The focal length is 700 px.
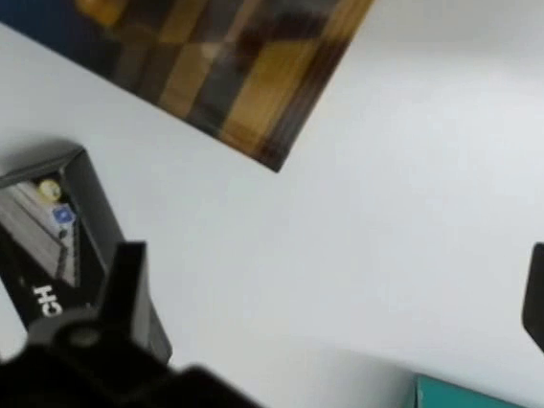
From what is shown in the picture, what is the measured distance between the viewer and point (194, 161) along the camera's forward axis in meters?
0.311

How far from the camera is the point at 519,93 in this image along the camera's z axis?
282mm

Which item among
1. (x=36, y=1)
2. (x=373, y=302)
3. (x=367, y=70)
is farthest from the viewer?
(x=373, y=302)

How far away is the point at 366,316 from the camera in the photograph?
12.90 inches

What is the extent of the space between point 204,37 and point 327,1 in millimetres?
44

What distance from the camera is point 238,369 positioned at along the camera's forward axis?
1.147 ft

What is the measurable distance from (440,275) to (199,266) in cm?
10.8

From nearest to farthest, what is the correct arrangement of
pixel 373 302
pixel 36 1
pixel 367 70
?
pixel 36 1
pixel 367 70
pixel 373 302

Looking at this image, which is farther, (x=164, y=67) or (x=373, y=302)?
(x=373, y=302)

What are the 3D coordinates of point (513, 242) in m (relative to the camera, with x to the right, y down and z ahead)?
(0.100, 0.016, 0.305)

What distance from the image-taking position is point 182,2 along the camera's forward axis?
24.4cm

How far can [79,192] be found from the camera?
0.297 m

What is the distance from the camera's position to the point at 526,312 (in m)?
0.167

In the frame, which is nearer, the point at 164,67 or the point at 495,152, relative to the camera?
the point at 164,67

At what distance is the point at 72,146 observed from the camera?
0.317m

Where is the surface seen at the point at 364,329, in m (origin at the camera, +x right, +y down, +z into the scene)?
(0.042, 0.058, 0.330)

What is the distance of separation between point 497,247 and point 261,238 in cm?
10.0

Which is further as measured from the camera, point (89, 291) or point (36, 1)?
point (89, 291)

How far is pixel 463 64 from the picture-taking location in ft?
0.921

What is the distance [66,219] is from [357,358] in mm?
149

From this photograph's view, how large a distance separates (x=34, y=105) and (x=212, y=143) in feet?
0.275

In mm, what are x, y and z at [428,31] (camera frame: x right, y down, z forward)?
(60, -67, 277)

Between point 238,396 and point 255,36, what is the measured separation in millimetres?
174
